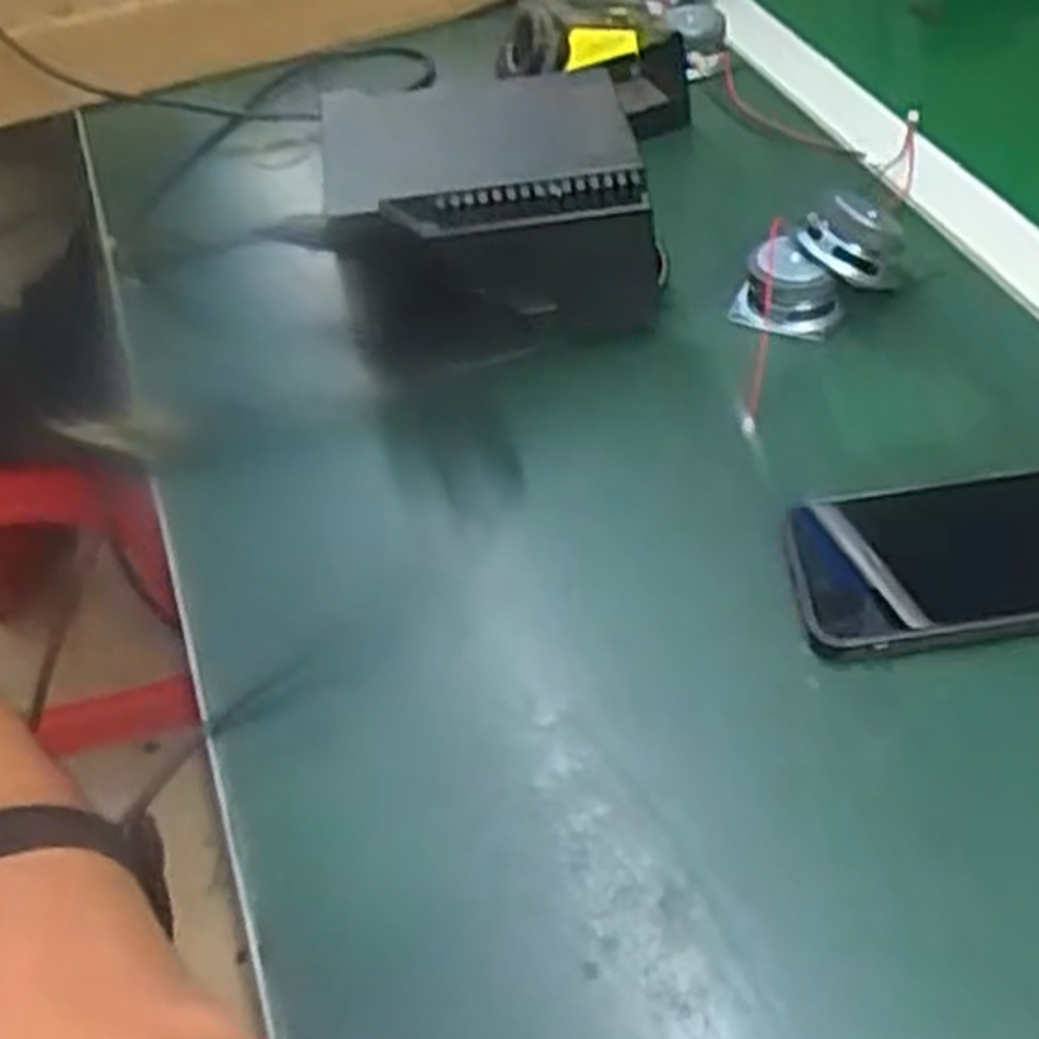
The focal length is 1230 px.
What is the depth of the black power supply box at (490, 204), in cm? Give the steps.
Edges: (326, 221), (654, 221)
Actual size ~ 15.3 cm
Apparent size = 654 - 326 = 328 px
Distance = focal length * actual size / apparent size = 1230 * 15.3 / 328 = 57.4 cm
